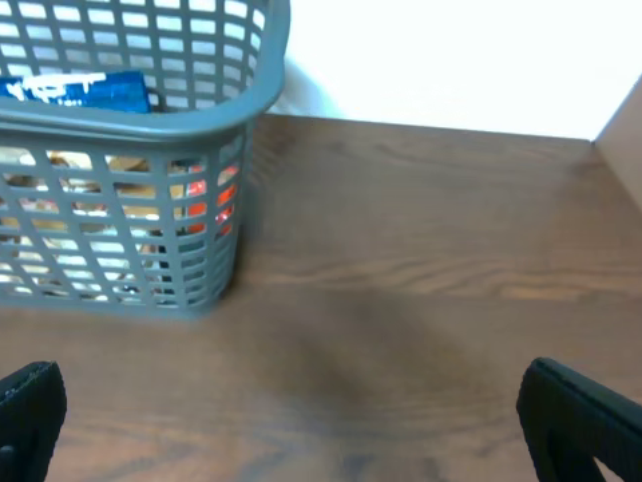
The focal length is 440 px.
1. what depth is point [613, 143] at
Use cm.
Approximately 74.1 cm.
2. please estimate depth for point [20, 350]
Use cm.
Approximately 40.7 cm.
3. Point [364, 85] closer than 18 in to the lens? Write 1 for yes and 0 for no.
0
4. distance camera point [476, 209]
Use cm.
Approximately 63.0 cm.
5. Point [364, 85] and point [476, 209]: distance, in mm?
Approximately 264 mm.
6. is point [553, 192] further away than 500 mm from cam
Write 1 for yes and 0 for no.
1
